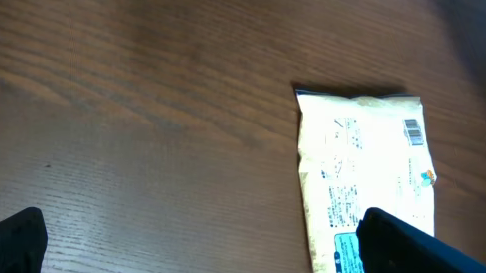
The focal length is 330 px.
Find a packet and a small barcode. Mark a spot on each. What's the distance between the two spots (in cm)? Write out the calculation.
Packet: at (367, 168), depth ≈ 30.0 cm
Small barcode: at (413, 128), depth ≈ 29.8 cm
Offset in the image plane ≈ 5.6 cm
Depth offset = 30.0 - 29.8 = 0.2 cm
Distance = √(offset in the image plane² + depth offset²) = √(5.6² + 0.2²) = 5.6 cm
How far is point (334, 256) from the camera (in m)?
0.297
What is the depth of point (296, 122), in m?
0.326
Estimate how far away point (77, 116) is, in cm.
28.4
